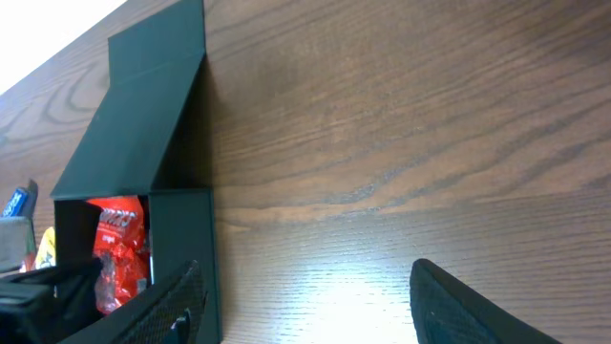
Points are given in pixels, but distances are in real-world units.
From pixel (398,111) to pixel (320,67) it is 0.088 m.
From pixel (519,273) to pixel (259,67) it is 0.295 m.
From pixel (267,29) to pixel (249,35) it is 0.025 m.
